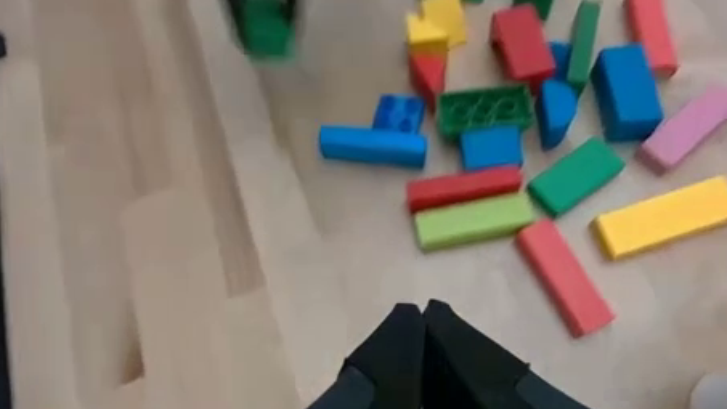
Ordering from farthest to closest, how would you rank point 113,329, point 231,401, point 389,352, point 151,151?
1. point 151,151
2. point 113,329
3. point 231,401
4. point 389,352

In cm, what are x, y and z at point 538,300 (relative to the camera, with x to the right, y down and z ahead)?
(11.3, 6.2, 32.8)

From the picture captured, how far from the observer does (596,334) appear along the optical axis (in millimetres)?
316

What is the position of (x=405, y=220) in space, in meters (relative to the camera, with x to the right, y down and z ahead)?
(0.029, 0.012, 0.361)

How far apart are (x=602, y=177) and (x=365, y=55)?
204 millimetres

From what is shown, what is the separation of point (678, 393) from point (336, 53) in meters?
0.34

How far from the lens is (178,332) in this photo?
13.75 inches

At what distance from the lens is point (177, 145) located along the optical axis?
41.0 cm

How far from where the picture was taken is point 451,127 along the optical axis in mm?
368

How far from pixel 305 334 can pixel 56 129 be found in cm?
27.5

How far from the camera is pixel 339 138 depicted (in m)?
0.36

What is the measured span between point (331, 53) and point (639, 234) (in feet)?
0.87

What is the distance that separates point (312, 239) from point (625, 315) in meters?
0.21

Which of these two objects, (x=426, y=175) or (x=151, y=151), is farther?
(x=151, y=151)

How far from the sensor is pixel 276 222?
0.37 metres

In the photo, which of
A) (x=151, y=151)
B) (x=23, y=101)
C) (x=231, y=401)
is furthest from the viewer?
(x=23, y=101)

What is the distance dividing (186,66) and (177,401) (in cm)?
26.7

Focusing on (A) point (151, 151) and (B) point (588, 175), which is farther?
(A) point (151, 151)

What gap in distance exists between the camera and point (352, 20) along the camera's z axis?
0.44 m

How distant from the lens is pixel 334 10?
44.4cm

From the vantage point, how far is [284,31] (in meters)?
0.36

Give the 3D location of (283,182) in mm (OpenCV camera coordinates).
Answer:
(-59, -16, 385)

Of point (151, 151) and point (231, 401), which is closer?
point (231, 401)
